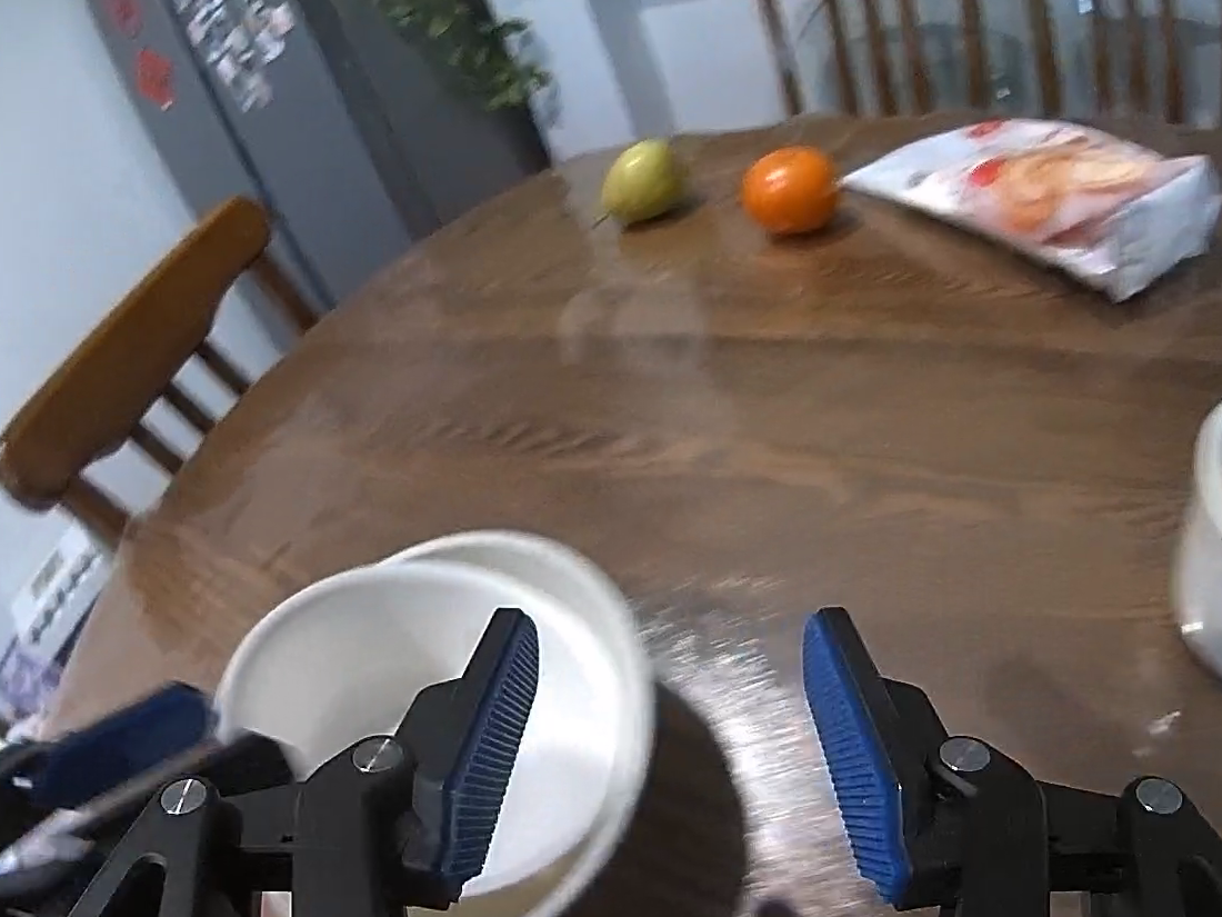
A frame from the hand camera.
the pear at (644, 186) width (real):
6.0 centimetres
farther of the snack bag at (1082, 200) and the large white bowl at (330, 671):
The snack bag
